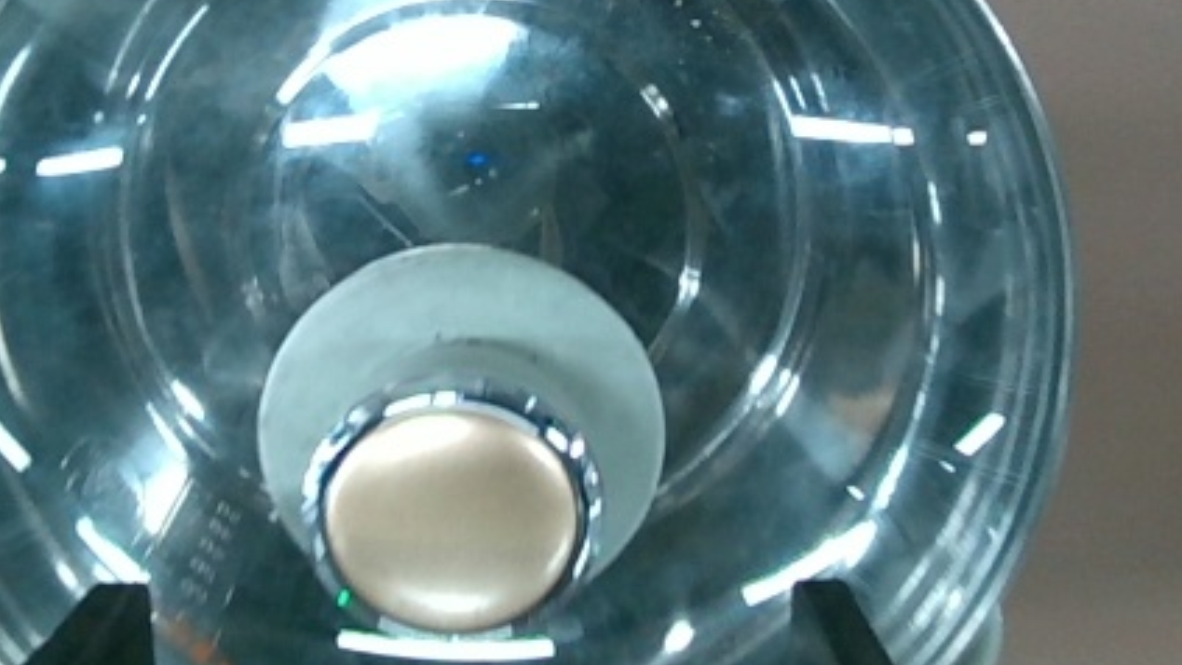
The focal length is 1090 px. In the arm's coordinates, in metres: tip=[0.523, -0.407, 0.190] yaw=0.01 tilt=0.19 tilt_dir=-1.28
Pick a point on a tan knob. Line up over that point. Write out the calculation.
Tan knob: at (454, 515)
Where the gripper would land: (474, 599)
Offset right in the picture ≈ -0.002 m
Offset up in the picture ≈ 0.013 m
Picture right, in the arm's axes = (cos(yaw), sin(yaw)) = (cos(0.01), sin(0.01)) = (1.000, 0.010)
Picture up, in the arm's axes = (-sin(yaw), cos(yaw)) = (-0.010, 1.000)
Move = offset right × picture right + offset up × picture up = -0.002 × (1.000, 0.010) + 0.013 × (-0.010, 1.000) = (-0.002, 0.013) m
Goal = tip + move = (0.523, -0.407) + (-0.002, 0.013) = (0.521, -0.394) m
Length of the move = √((-0.002)² + 0.013²) = 0.013 m
Lined up to begin with (within 0.02 m)? 0.013 < 0.02, so yes
